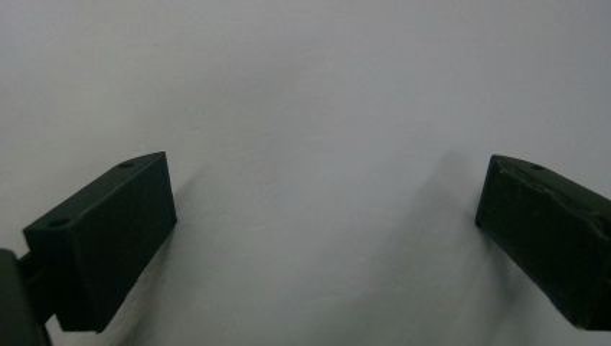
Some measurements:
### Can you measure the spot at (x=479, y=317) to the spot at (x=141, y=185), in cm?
Around 9.6cm, point to point.

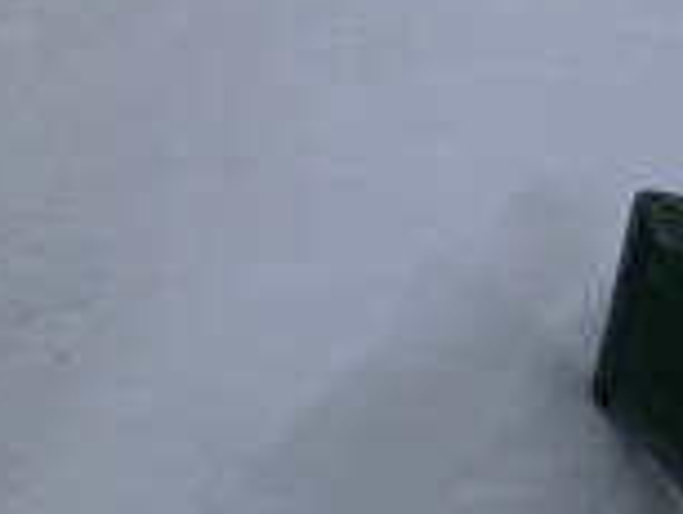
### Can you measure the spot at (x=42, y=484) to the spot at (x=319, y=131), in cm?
Around 5.2cm, point to point.

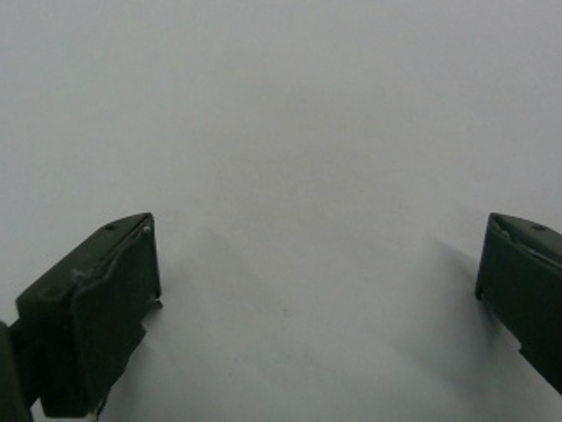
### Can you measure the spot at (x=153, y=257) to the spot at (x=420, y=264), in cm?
Around 7.0cm, point to point.

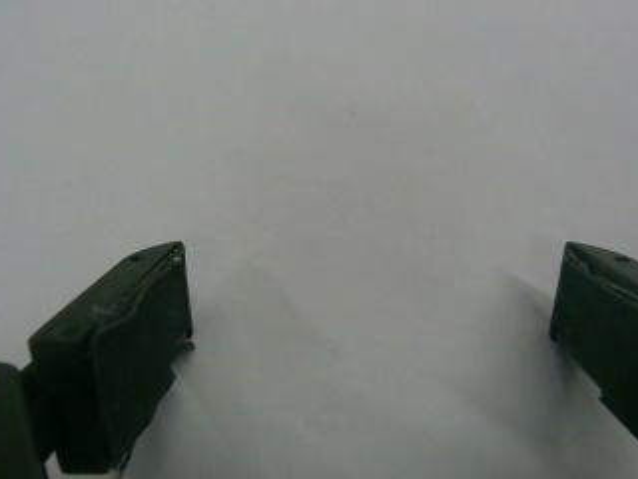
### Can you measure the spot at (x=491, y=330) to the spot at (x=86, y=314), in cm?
Around 8.4cm, point to point.

